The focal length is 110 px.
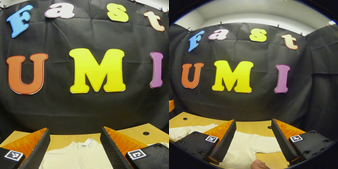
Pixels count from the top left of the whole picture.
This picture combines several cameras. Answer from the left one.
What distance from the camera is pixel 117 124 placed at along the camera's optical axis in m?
0.668

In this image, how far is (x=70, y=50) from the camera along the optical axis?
0.612m

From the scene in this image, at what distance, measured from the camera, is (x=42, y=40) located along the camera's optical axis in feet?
2.013

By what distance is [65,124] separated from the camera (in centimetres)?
62.9

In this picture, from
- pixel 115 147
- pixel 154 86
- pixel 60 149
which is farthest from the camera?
pixel 154 86

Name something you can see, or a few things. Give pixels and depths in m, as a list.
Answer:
- wooden table (157,136): 0.493 m

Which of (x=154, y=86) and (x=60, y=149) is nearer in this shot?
(x=60, y=149)

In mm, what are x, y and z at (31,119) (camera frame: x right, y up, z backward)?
(-347, -269, -603)

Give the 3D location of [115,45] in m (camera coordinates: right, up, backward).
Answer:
(0.208, 0.287, -0.630)

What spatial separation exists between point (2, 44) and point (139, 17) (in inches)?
45.31

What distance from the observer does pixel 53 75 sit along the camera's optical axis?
0.616 metres

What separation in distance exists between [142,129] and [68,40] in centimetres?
86.8

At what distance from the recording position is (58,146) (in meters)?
0.489

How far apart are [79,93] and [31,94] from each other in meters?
0.304

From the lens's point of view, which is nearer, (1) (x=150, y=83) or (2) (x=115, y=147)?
(2) (x=115, y=147)

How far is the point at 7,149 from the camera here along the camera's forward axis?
0.058 meters

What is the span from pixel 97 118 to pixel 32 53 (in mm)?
647

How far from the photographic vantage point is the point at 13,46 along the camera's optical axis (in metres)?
0.588
